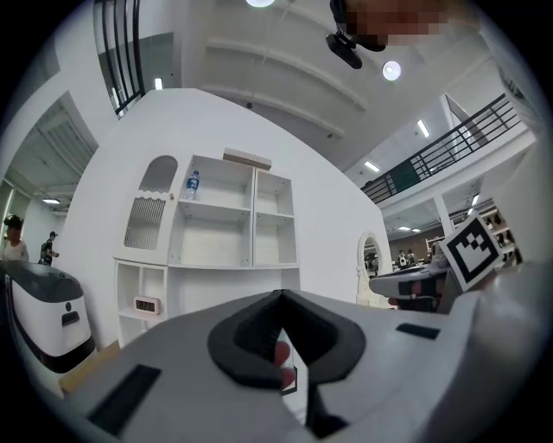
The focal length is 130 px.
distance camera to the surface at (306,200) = 122.9 centimeters
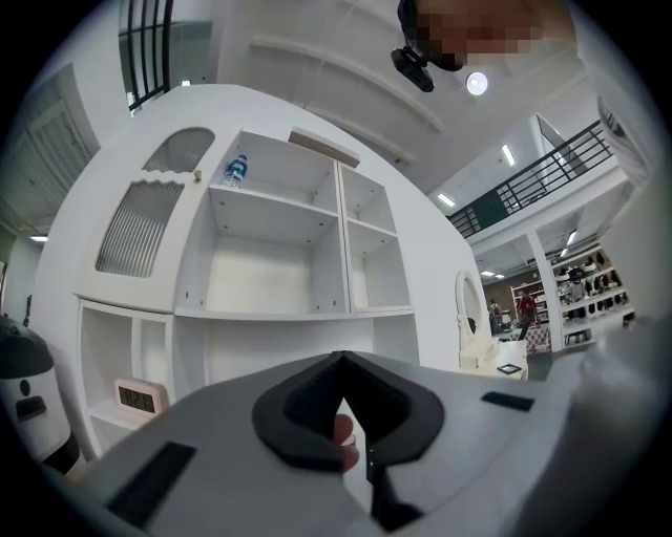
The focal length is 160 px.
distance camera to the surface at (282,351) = 52.5 centimeters
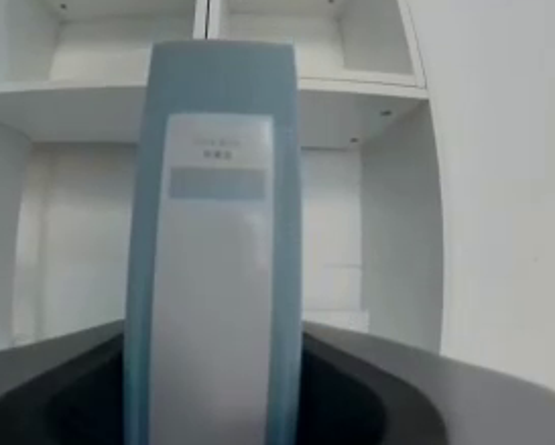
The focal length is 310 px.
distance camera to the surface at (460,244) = 58.2 centimeters
